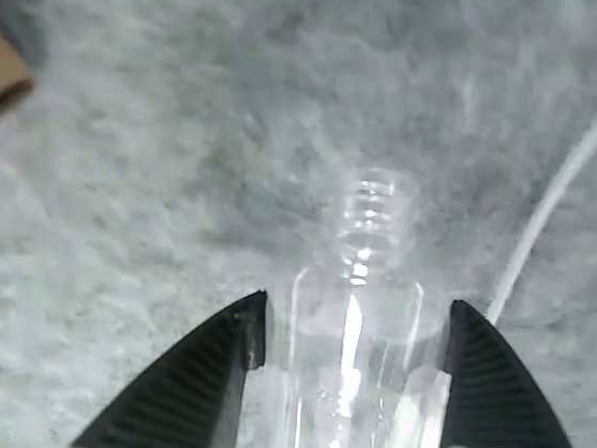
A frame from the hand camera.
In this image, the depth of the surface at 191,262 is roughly 14.0 centimetres.
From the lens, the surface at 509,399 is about 9.0 centimetres away.
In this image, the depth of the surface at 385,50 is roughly 11.3 centimetres.
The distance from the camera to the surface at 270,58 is 11.3 centimetres.
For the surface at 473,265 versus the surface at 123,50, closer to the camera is the surface at 123,50.
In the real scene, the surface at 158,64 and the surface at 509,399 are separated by 10.3 centimetres, point to point.
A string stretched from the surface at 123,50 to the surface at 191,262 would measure 5.8 centimetres.
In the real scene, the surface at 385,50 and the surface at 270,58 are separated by 2.7 centimetres, point to point.
